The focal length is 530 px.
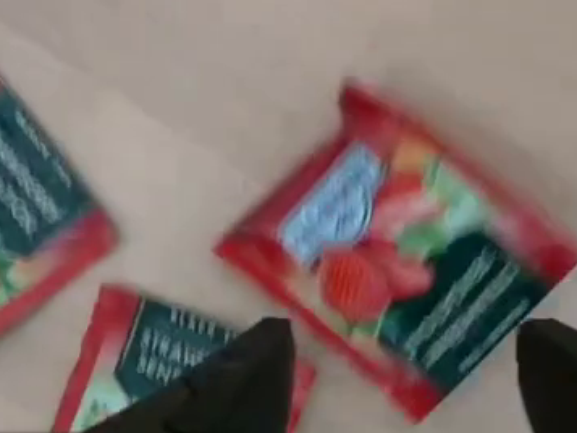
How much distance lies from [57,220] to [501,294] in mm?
140

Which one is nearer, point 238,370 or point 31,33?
point 238,370

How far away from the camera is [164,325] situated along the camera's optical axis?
16.9cm

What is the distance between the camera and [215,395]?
68mm

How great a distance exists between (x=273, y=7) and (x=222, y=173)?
2.15 inches

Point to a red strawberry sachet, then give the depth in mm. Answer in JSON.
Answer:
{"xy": [400, 290], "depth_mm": 154}

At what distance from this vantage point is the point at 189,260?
17.0 cm

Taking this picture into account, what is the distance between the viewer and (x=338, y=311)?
0.157m

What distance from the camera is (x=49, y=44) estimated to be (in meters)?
0.177

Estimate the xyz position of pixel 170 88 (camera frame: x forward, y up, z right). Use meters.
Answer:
(0.171, 0.040, -0.036)

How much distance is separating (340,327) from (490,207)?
5.9 centimetres

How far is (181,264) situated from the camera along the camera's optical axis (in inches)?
6.71

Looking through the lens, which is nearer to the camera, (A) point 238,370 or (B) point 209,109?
(A) point 238,370

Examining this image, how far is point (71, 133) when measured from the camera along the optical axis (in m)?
0.176

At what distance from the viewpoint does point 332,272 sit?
15.7cm

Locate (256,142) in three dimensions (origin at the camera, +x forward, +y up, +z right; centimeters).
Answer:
(16.7, 2.3, -0.9)

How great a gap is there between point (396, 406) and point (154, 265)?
9.0 cm
